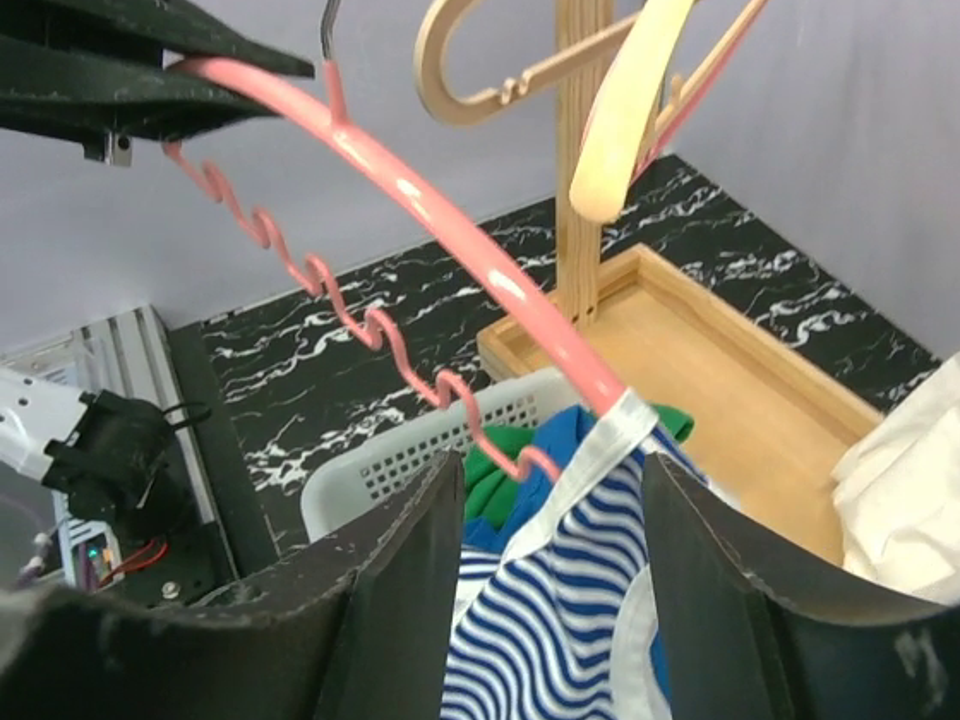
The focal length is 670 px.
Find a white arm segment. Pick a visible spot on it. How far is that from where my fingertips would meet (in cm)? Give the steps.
Where the fingertips would meet: at (547, 467), depth ≈ 14.9 cm
White arm segment: at (40, 410), depth ≈ 49.6 cm
Ahead = object depth - fingertip depth = 49.6 - 14.9 = 34.7 cm
Right of the fingertips ≈ -38.4 cm
Down from the fingertips ≈ 0.4 cm
Straight-line distance = √(ahead² + right² + down²) = √(34.7² + (-38.4)² + 0.4²) = 51.8 cm
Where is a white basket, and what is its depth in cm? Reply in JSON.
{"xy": [367, 474], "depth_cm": 55.5}
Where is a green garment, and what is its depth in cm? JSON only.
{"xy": [489, 491], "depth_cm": 53.5}
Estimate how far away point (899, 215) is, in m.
0.718
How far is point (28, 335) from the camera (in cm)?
76.6
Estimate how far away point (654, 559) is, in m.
0.129
